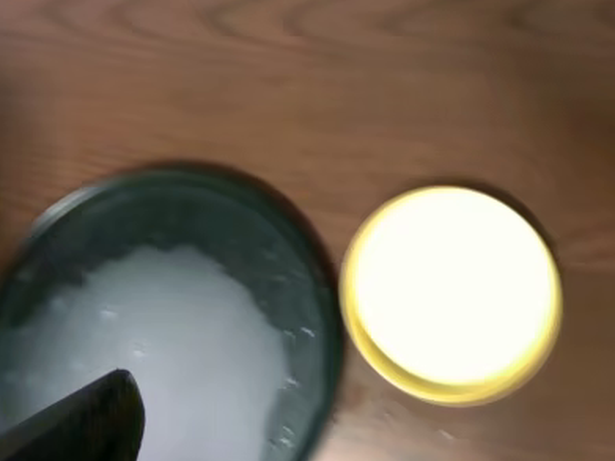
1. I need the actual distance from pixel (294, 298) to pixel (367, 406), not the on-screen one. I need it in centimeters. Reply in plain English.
Estimated: 12.1 centimeters.
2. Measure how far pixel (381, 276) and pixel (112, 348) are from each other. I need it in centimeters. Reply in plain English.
~27.3 centimeters
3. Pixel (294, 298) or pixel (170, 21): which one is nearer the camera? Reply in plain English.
pixel (294, 298)
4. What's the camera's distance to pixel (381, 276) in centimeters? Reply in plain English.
Looks like 47.9 centimeters.
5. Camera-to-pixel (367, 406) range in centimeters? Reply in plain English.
46.3 centimeters or so.
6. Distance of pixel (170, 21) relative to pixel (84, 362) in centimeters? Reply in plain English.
Estimated: 38.2 centimeters.
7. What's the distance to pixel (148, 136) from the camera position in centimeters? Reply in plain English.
The depth is 58.0 centimeters.
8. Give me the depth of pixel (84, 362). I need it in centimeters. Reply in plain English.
About 53.4 centimeters from the camera.
